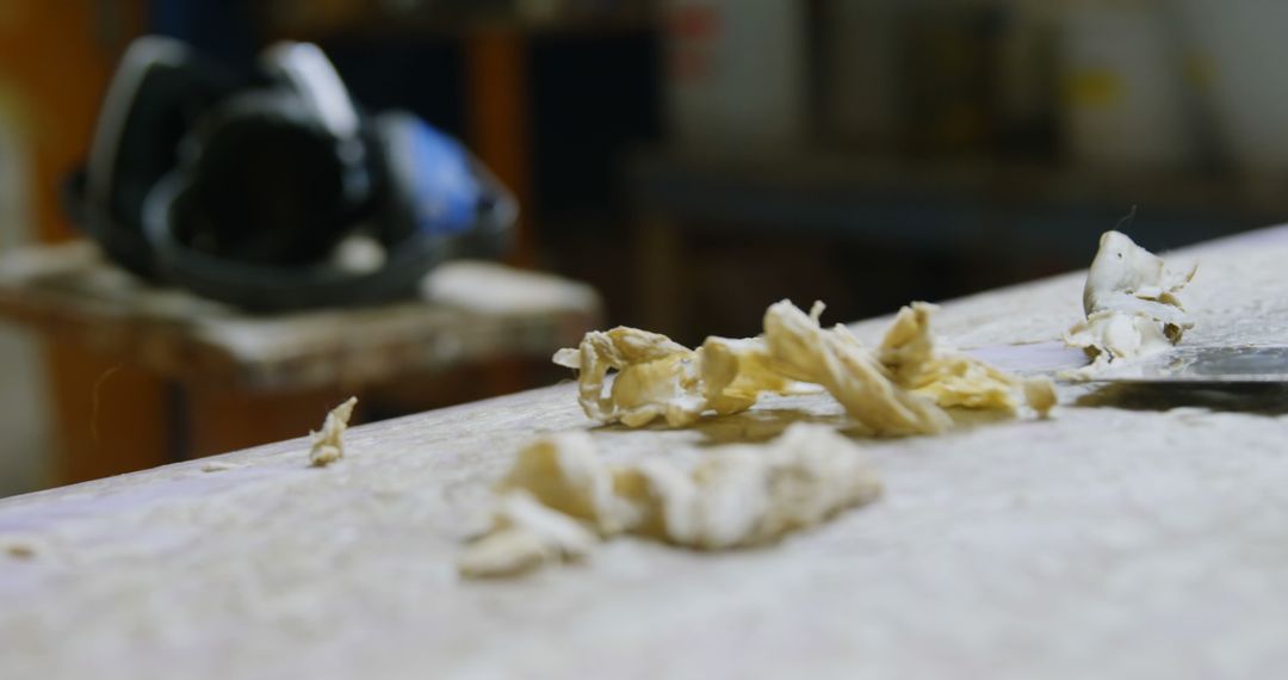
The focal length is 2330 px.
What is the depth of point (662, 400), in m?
0.479
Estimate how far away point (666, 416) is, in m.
0.476
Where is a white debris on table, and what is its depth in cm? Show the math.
Pixel: (1128, 307)
Edge pixels: (1090, 377), (1153, 254)
Size in the image = sqrt((1153 - 1090)**2 + (377 - 254)**2) = 138 px
Real size ~ 3.0 cm
Depth = focal length * real size / size in the image = 2330 * 3.0 / 138 = 50.7 cm
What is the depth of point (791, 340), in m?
0.470
